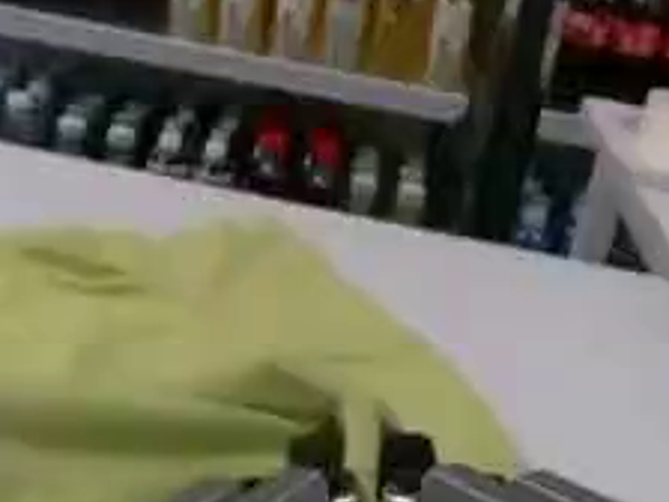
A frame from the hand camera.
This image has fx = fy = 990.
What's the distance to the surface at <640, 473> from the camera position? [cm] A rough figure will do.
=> 45
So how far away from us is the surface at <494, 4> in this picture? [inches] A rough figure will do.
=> 51
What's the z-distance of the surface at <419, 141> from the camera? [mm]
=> 1575
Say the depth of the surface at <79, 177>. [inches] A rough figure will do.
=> 26
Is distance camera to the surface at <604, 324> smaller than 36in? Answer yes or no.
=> yes
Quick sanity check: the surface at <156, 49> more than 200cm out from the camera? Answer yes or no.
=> no
